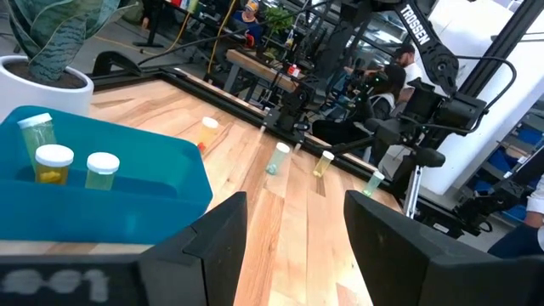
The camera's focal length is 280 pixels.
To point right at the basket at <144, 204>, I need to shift 5.1 inches to the left and 2.9 inches down.
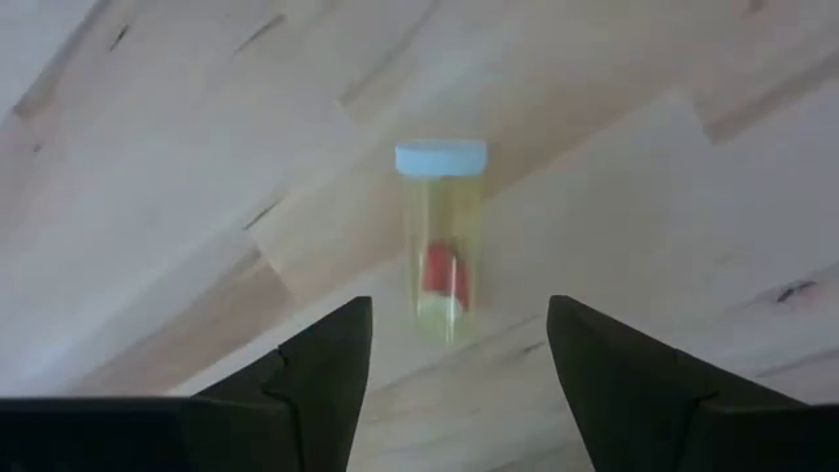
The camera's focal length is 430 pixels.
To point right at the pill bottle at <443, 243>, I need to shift 0.1 inches to the left and 0.1 inches up.
